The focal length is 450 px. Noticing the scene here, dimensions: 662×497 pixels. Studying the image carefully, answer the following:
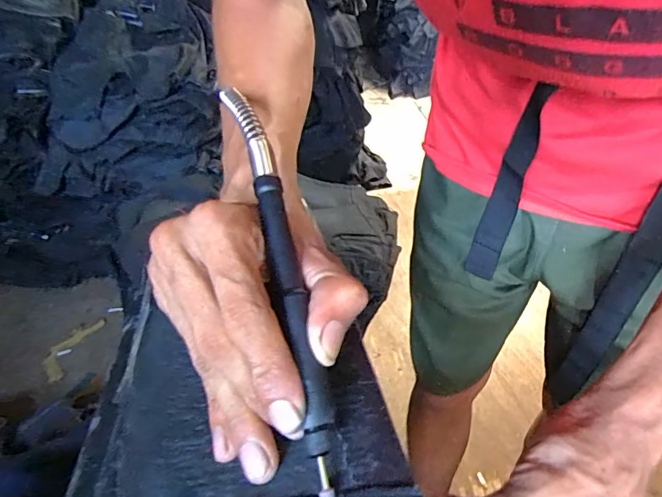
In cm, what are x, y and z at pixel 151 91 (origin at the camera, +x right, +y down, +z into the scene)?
(-43.7, -39.0, 115.3)

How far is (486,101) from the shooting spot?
39.4cm

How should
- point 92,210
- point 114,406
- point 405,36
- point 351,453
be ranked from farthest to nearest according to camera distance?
1. point 405,36
2. point 92,210
3. point 114,406
4. point 351,453

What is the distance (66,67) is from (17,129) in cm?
23.4

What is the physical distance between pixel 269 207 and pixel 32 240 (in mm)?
1415

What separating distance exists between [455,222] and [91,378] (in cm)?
121.0

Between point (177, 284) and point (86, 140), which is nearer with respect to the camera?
point (177, 284)

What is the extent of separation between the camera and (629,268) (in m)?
0.392

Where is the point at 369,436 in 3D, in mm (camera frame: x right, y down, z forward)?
(18, 84, 200)

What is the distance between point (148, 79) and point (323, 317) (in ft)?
3.815

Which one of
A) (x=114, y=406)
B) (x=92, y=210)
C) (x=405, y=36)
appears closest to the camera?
(x=114, y=406)

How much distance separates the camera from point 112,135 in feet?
3.910

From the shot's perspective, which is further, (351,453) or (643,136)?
(643,136)

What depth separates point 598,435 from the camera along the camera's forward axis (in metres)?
0.201

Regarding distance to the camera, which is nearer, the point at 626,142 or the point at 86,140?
the point at 626,142

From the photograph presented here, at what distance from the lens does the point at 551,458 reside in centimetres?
19.6

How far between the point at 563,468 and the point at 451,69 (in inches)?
13.84

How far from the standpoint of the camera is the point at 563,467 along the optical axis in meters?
0.192

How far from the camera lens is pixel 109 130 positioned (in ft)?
3.907

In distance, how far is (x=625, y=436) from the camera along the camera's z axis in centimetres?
19.8

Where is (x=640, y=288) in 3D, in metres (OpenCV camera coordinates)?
(0.296, 0.038, 0.396)

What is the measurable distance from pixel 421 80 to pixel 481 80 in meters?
2.417

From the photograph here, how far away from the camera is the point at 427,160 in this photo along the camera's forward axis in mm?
512
